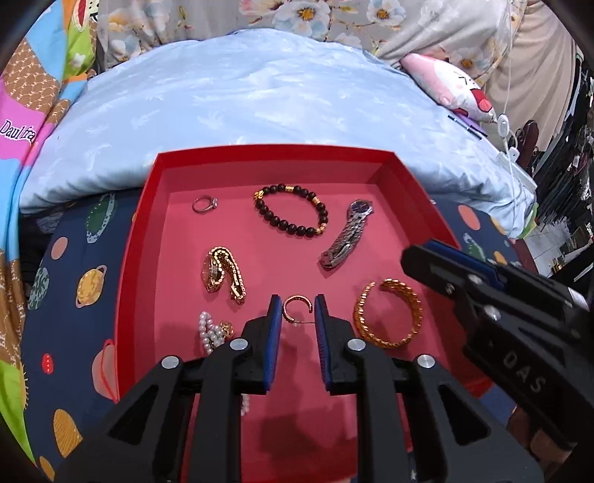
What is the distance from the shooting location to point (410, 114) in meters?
0.389

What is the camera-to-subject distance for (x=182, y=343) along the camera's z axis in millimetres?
129

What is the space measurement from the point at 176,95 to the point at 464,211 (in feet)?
1.570

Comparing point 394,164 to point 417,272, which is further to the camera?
point 394,164

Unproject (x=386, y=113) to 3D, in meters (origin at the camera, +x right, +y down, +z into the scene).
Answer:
(0.162, -0.231, 0.345)

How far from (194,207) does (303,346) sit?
152 mm

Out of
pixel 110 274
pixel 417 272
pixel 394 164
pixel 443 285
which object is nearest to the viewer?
pixel 443 285

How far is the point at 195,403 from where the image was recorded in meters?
0.102

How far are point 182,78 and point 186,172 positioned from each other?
12.25 inches

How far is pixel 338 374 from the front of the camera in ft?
0.225

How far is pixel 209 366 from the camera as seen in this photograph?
65 mm

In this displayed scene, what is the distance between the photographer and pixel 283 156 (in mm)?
203

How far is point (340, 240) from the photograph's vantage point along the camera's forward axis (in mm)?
193

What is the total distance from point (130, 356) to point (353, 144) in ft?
0.921

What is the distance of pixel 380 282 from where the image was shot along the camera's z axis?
18.2 centimetres

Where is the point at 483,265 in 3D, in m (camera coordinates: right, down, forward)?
(0.105, 0.014, 0.097)

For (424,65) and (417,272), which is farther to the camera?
(424,65)
